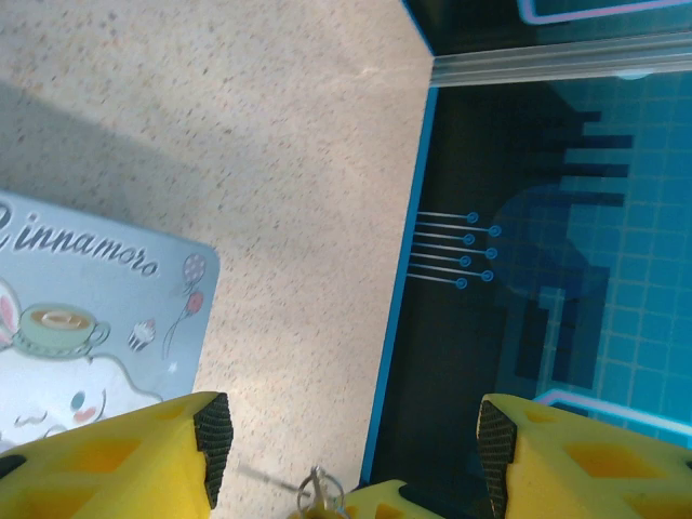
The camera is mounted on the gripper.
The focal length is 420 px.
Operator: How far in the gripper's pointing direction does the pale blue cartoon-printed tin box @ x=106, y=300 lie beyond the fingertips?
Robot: 93 mm
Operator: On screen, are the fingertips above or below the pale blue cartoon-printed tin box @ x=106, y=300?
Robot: below
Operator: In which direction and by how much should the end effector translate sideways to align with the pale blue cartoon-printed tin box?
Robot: 113 mm to the left
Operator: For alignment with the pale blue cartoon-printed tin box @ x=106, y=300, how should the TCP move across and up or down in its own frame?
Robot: 113 mm to the left, 31 mm down
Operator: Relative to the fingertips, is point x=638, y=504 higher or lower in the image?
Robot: lower
